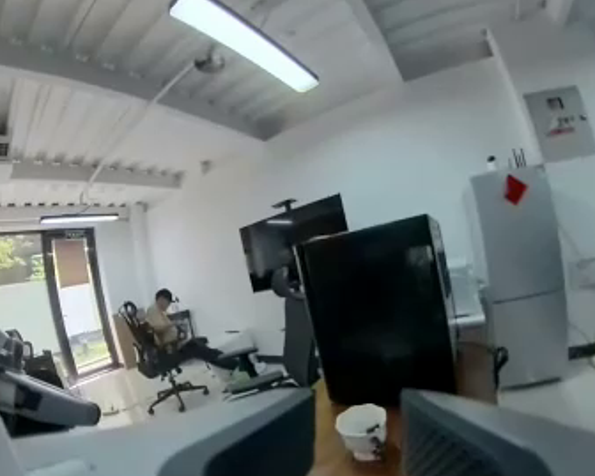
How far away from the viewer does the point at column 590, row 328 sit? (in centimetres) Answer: 114.1
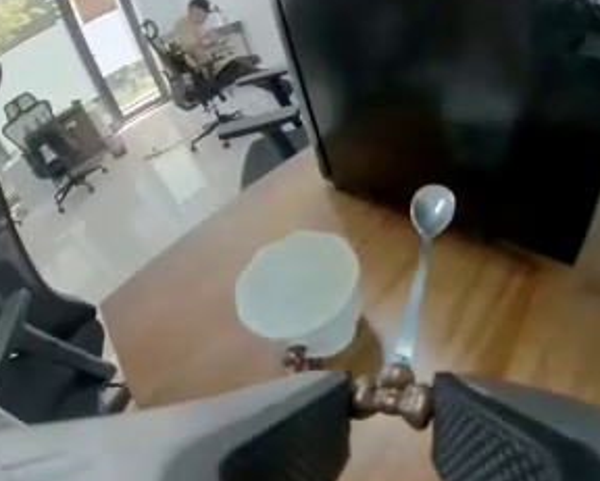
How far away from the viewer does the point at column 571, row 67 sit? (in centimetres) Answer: 13.3
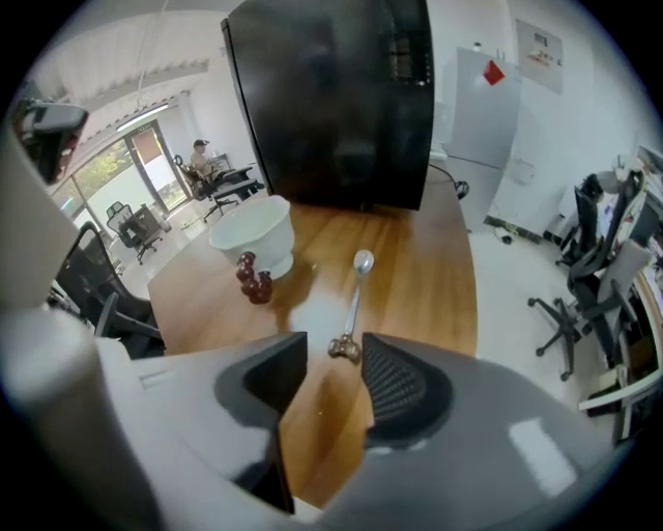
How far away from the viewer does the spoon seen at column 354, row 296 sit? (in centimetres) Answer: 17.8
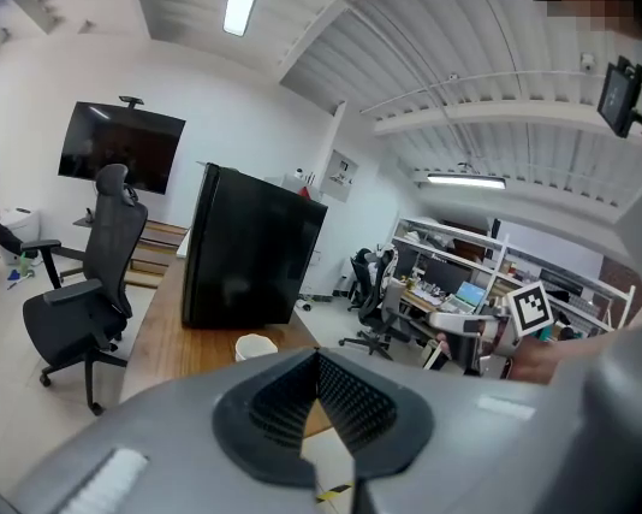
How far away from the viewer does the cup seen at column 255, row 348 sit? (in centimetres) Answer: 42.9
